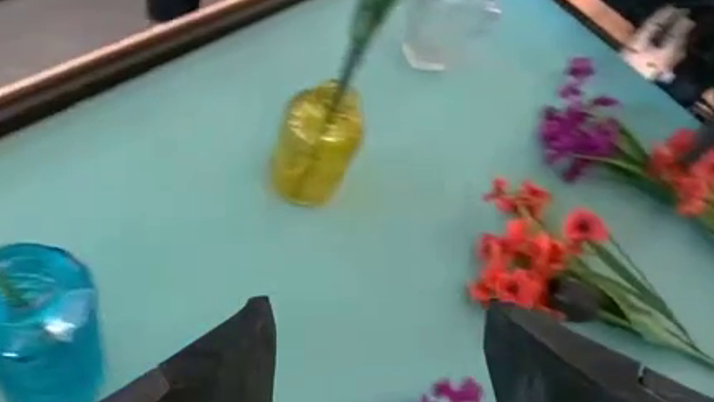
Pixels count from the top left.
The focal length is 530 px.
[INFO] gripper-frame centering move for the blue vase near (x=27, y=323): left: 14 centimeters, down: 6 centimeters
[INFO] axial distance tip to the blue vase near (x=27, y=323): 9 centimeters
